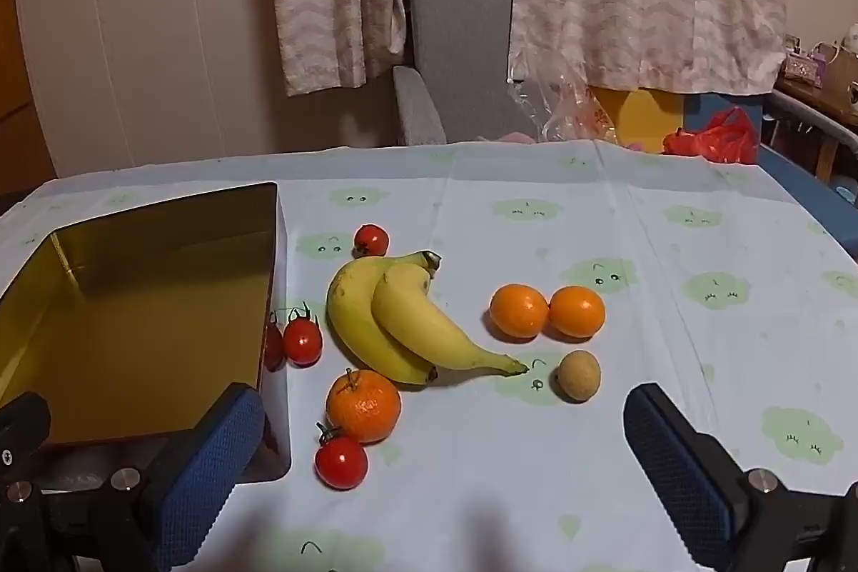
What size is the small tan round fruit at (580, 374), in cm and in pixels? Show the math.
True size ≈ 3.0 cm
Endpoints: (564, 395), (594, 356)
Size in pixels = √((594 - 564)² + (395 - 356)²) = 49 px
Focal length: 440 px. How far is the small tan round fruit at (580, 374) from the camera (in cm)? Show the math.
Distance from the camera = focal length · true size / size in pixels = 440 · 3.0 / 49 = 26.9 cm
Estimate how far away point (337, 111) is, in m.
1.327
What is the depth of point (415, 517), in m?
0.196
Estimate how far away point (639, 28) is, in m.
0.894
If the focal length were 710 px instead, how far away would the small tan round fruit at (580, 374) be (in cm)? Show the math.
Distance from the camera = focal length · true size / size in pixels = 710 · 3.0 / 49 = 43.5 cm
